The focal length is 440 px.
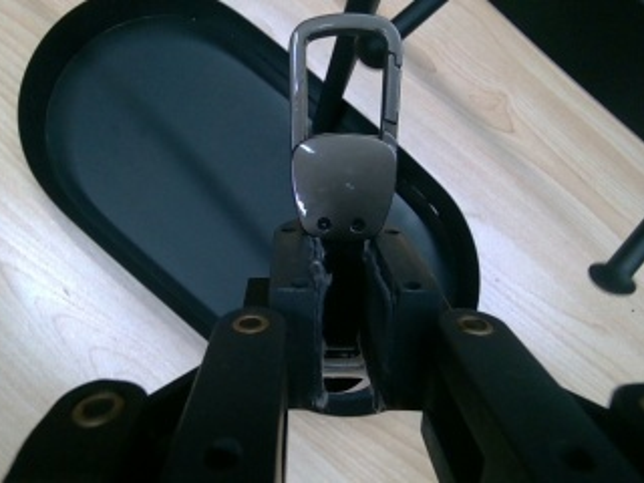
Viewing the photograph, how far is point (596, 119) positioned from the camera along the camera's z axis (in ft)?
1.020

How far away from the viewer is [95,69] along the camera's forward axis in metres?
0.267

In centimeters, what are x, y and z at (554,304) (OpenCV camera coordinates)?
(15.2, 4.2, 29.3)

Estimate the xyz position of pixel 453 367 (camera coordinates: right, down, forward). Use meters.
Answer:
(0.020, 0.019, 0.067)

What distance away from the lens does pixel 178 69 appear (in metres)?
0.273

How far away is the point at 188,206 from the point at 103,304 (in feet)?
0.256

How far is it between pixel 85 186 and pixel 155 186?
43mm

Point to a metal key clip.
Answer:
(347, 151)

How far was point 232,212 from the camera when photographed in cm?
26.9

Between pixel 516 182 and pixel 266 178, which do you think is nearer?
pixel 266 178

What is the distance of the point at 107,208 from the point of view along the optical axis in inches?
10.27

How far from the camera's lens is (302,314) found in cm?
7.9

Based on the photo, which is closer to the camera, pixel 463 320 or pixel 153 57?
pixel 463 320

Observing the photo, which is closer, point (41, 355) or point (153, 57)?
point (41, 355)

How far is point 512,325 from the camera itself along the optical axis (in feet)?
0.945

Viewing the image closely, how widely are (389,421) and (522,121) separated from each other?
217 mm

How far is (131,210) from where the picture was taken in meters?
0.262

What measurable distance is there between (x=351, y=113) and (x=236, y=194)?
0.292ft
